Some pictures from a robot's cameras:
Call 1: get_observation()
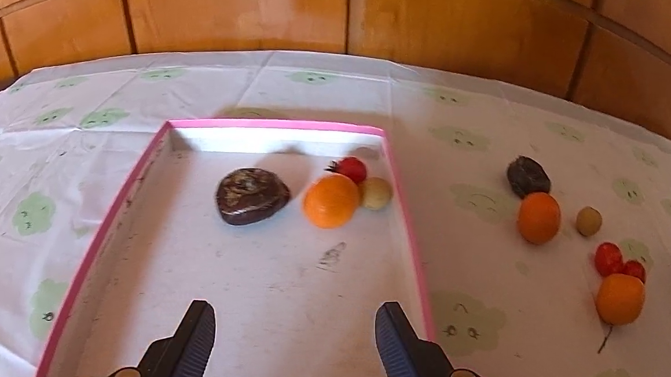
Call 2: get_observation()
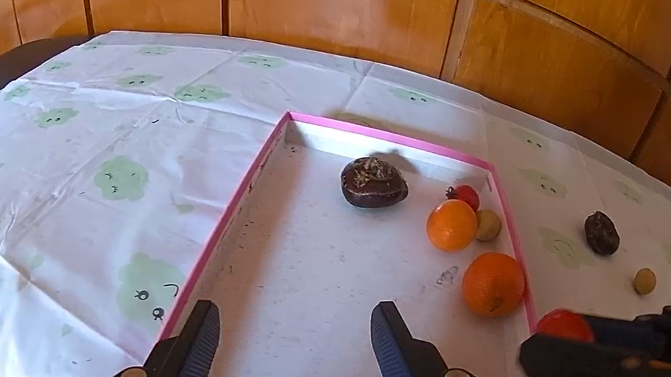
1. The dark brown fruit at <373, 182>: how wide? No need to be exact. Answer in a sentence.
Edge to edge, the dark brown fruit at <373, 182> spans 5 centimetres.
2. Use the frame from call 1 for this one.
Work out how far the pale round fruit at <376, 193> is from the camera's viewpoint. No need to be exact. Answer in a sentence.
The distance from the camera to the pale round fruit at <376, 193> is 24 centimetres.
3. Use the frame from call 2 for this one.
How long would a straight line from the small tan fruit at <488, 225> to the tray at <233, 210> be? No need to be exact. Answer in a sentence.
From the small tan fruit at <488, 225> to the tray at <233, 210> it is 18 centimetres.
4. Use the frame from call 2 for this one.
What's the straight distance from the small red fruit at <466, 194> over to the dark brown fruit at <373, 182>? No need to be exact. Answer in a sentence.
From the small red fruit at <466, 194> to the dark brown fruit at <373, 182> it is 8 centimetres.
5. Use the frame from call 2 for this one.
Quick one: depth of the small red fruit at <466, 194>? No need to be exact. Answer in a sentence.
From where the picture was taken, the small red fruit at <466, 194> is about 25 centimetres away.
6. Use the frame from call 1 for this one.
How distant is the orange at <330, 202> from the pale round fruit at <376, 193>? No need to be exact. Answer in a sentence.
The distance of the pale round fruit at <376, 193> from the orange at <330, 202> is about 4 centimetres.
